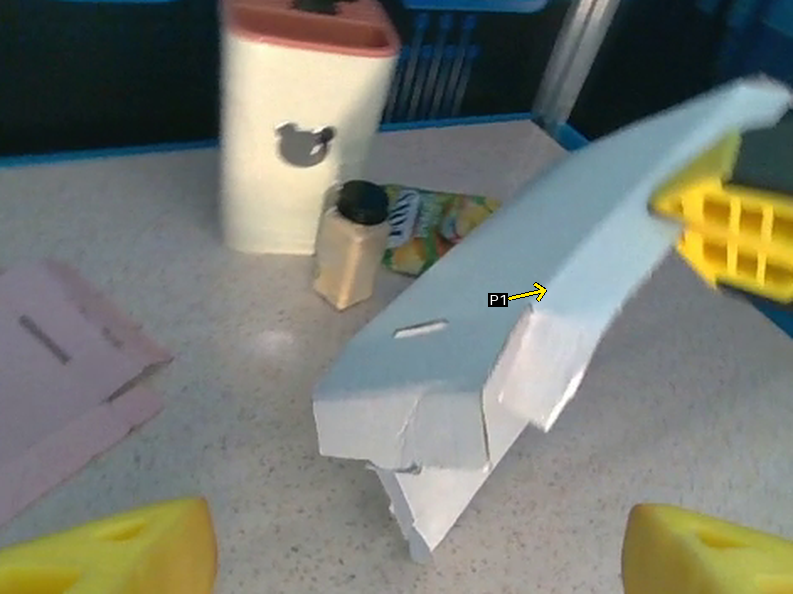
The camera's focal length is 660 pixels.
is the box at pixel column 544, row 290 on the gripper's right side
Yep
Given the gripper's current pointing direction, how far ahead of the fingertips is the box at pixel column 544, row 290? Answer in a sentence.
Moving straight along its axis, the tool tip reaches the level of the box at pixel column 544, row 290 after 135 mm.
